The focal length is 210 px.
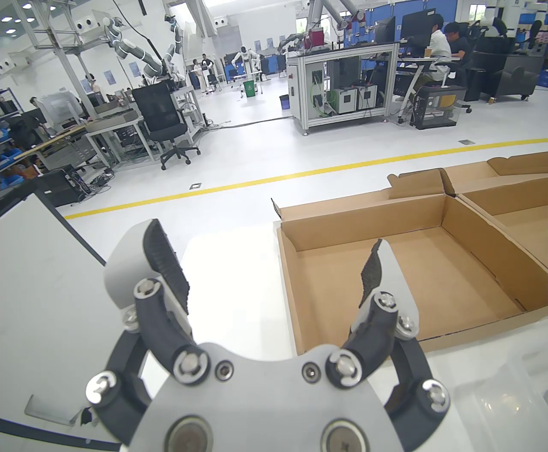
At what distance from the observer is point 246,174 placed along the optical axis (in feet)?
7.551

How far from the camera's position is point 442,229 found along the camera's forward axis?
0.377 metres

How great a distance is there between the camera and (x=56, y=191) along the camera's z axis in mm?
2483

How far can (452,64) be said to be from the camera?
8.355 ft

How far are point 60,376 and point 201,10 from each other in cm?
686.2

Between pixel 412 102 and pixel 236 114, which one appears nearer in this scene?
pixel 412 102

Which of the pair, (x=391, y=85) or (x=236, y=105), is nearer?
(x=391, y=85)

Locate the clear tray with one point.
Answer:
(493, 405)

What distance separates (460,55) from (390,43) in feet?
4.046

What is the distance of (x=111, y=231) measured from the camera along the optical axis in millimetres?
1912

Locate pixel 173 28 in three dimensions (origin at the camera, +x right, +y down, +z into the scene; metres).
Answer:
(-1.652, -3.519, 3.338)

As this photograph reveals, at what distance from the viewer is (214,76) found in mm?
5607

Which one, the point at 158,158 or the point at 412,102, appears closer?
the point at 412,102

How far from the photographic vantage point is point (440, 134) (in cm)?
226.6

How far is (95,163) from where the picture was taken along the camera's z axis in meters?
3.600

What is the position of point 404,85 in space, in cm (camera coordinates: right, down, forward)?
(185.4, -194.9, 263.3)

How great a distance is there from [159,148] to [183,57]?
209.4 centimetres

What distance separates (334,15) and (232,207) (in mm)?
3275
